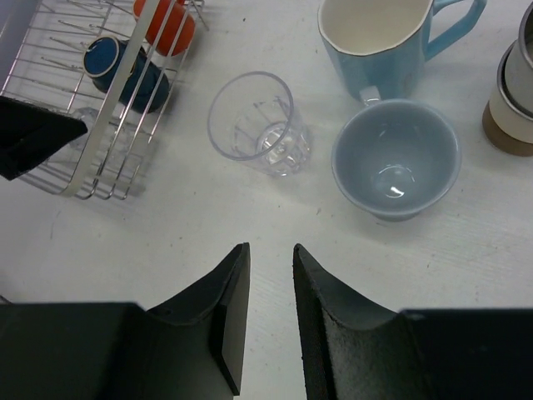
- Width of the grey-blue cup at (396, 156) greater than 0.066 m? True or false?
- True.
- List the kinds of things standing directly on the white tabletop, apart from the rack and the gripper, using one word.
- Cups
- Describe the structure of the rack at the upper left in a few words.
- Parallel metal wire bars
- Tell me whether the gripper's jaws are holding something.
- No, there is nothing between the jaws.
